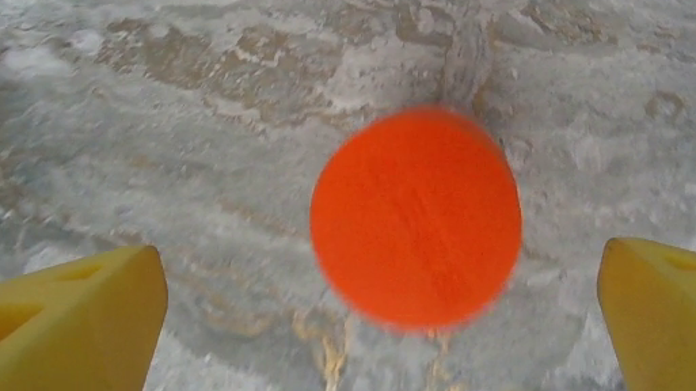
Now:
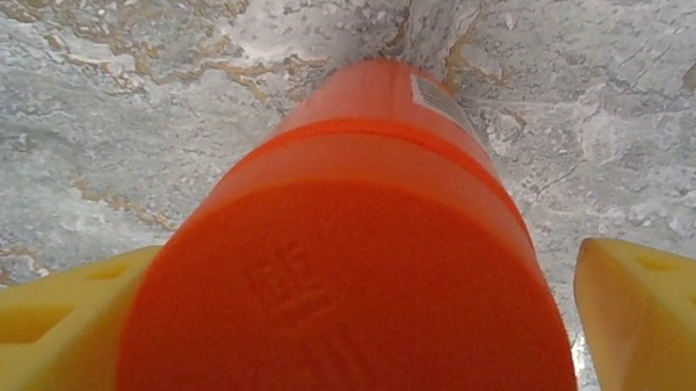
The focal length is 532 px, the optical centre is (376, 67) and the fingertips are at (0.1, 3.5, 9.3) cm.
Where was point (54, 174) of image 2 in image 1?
[204, 194]
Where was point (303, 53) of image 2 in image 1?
[373, 102]
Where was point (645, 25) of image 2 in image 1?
[612, 71]
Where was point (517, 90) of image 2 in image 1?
[524, 121]
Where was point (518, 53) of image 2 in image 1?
[523, 95]
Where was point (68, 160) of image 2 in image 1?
[213, 184]
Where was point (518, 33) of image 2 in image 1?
[522, 81]
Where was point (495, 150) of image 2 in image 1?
[512, 166]
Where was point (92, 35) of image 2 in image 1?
[232, 97]
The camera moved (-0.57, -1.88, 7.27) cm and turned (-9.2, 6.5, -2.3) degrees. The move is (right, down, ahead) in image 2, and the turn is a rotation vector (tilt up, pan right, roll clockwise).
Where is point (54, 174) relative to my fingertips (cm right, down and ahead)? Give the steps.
In image 1: (204, 194)
Lens distortion: small
Without the rotation = (204, 194) rotated by (9.2, -6.5, 2.3) degrees = (136, 102)
Parallax in x = 136 - 54 = 82 px
Pixels from centre = 136 - 376 = -240 px
Depth = (focal length * move right - pixels from centre * move ahead) / parallax = (532 * (-0.57) - (-240) * 7.27) / 82 = (-303.24 - (-1744.8)) / 82 = 1441.56 / 82 = 17.6 cm
Right of the camera ≈ -10.8 cm
Down from the camera ≈ 3.6 cm
From the fingertips = (right, down, depth) - fingertips = (-10.8, 3.6, 17.6) - (0.1, 3.5, 9.3) = (-10.9, 0.1, 8.3) cm
Is that point where the fingertips would close? no
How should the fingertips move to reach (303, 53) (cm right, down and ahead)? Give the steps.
In image 1: (373, 102)
Lens distortion: small
Without the rotation = (373, 102) rotated by (9.2, -6.5, 2.3) degrees = (312, 15)
Parallax in y = 15 - 53 = -38 px
Pixels from centre = 15 - 67 = -52 px
Depth = (focal length * move down - pixels from centre * move ahead) / parallax = (532 * (-1.88) - (-52) * 7.27) / (-38) = (-1000.16 - (-378.04)) / (-38) = -622.12 / (-38) = 16.4 cm
Right of the camera = (x - centre x) * depth / focal length = (303 - 376) * 16.4 / 532 = -2.3 cm
Down from the camera = (y - centre y) * depth / focal length = (53 - 67) * 16.4 / 532 = -0.4 cm
From the fingertips = (right, down, depth) - fingertips = (-2.3, -0.4, 16.4) - (0.1, 3.5, 9.3) = (-2.4, -3.9, 7.1) cm
Is that point where the fingertips would close? no
